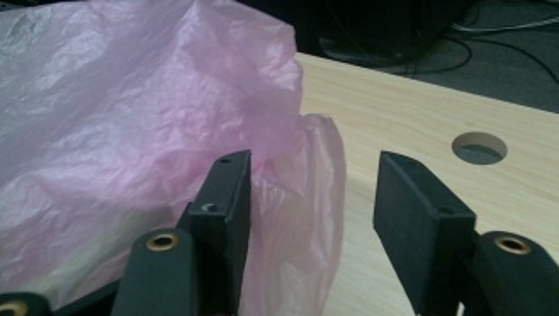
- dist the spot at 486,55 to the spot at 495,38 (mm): 162
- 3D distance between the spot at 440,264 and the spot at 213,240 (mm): 45
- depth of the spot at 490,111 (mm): 403
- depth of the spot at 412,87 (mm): 464
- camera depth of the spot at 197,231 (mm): 72
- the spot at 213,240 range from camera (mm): 72
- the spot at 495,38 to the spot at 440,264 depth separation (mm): 1683
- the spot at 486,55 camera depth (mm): 1672
